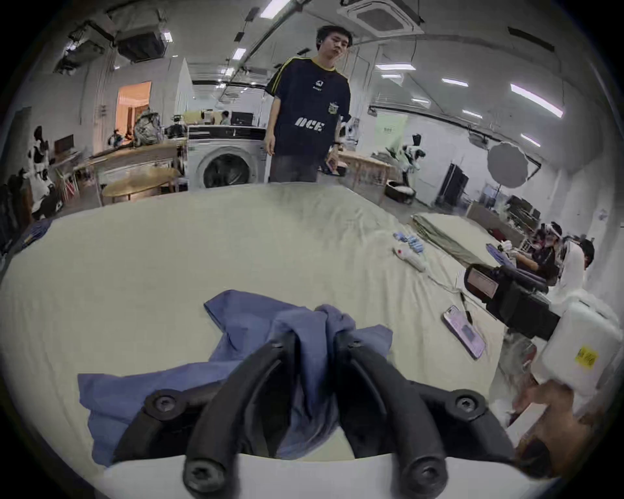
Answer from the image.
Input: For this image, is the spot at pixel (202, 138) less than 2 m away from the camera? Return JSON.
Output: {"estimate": true}
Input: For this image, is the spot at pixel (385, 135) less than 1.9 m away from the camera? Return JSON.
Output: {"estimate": false}
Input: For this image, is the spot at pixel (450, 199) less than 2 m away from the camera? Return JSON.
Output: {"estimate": false}
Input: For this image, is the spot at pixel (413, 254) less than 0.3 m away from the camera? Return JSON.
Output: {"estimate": false}
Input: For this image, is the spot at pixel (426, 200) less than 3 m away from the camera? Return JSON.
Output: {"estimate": false}
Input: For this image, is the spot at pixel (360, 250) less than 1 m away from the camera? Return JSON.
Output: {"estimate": true}
